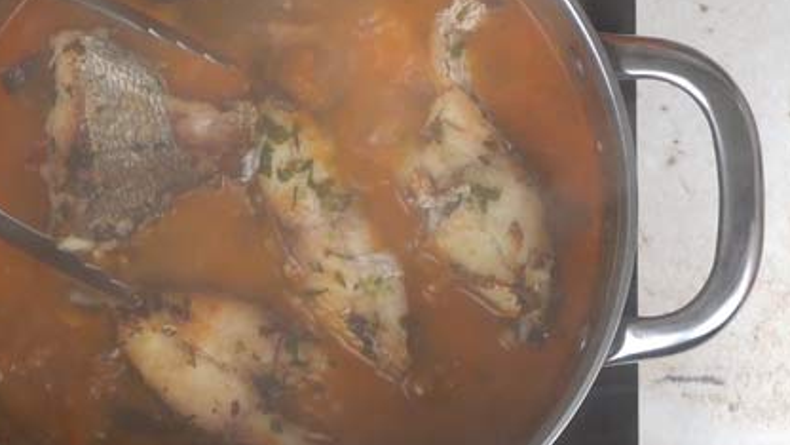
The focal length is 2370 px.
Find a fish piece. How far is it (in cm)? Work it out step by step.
Location: (477, 187)
Edge pixels: (439, 12), (523, 339)
Apparent size = sqrt((523 - 439)^2 + (339 - 12)^2) = 338 px
True size: about 12.6 cm
Depth = focal length * true size / apparent size = 2370 * 12.6 / 338 = 88.3 cm
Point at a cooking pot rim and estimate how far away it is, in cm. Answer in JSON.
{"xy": [614, 175], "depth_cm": 85.0}
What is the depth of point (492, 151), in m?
0.88
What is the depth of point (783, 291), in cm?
96.2
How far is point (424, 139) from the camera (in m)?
0.89
